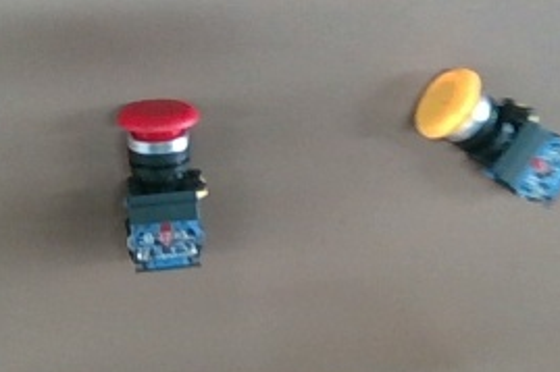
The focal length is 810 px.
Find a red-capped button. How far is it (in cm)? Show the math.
Location: (148, 119)
Opposite edges: (117, 120), (198, 120)
Size in the image = 198 − 117 = 81 px
Real size ≈ 3.8 cm
Distance from the camera = focal length × real size / size in the image = 810 × 3.8 / 81 = 38.0 cm
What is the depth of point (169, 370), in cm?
43.3
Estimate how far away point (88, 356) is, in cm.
42.5
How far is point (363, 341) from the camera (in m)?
0.445
